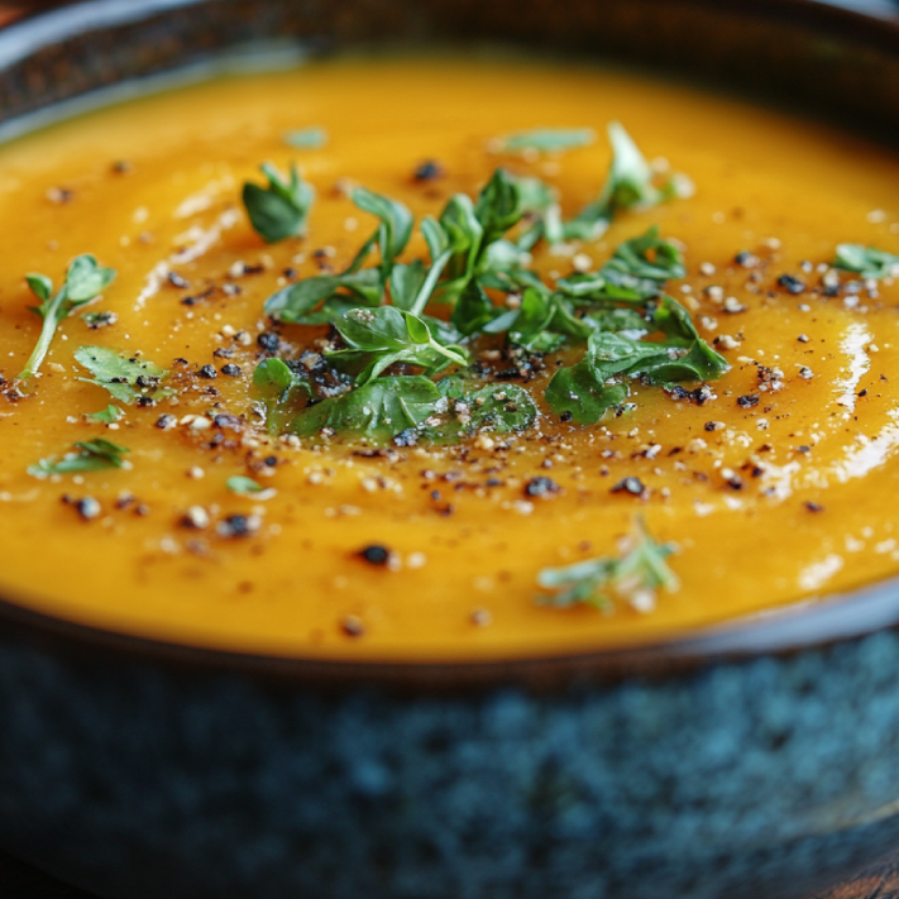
Length of the straight line joining the microgreen sprig at (613,577) and the green leafy vegetable at (372,410)?
0.04 m.
What distance separates pixel (204,319) from pixel (124,752)?
0.08 m.
Find the distance between the green leafy vegetable at (372,410) and the camera.
0.24 m.
Where along the depth axis is the microgreen sprig at (613,577), counting from the camera?
0.21 m.
Determine whether pixel (124,752) or pixel (39,197) is closer to the camera.
Pixel (124,752).
Compute the depth of pixel (204,319) in camera coordinates.
0.27 m.
